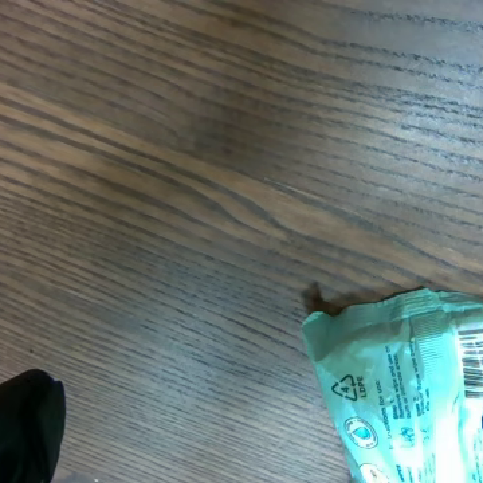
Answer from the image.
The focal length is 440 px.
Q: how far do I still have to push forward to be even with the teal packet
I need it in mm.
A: about 44 mm
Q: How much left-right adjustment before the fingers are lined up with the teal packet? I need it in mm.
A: right by 50 mm
